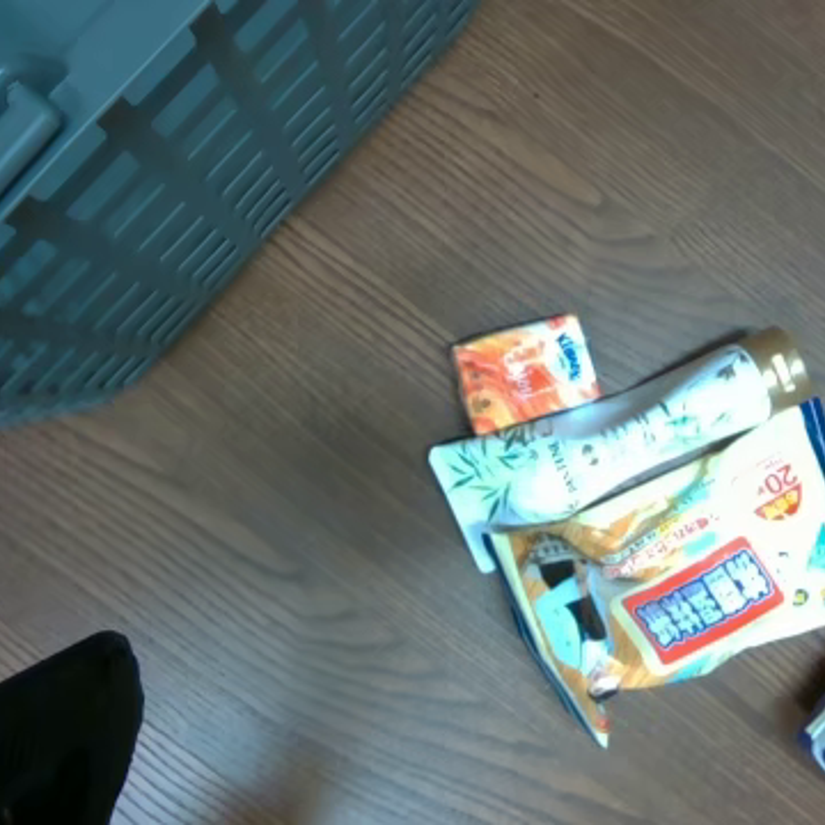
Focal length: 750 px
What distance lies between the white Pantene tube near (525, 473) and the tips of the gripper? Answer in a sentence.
That's about 31.6 centimetres.
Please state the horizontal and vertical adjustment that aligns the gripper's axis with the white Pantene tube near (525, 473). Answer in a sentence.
Shift 0.2 centimetres right and 13.7 centimetres down.
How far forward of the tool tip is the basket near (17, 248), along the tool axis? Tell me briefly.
Estimated 14.2 centimetres.
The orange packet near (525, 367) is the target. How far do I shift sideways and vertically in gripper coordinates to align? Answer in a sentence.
The gripper should go 0.2 centimetres right and 8.7 centimetres down.
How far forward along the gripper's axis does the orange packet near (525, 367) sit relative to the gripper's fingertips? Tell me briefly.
Something like 31.5 centimetres.
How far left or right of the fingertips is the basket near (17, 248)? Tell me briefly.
From here, 14.6 centimetres left.
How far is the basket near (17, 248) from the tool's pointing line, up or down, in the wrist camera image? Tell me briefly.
A correction of 2.1 centimetres up.
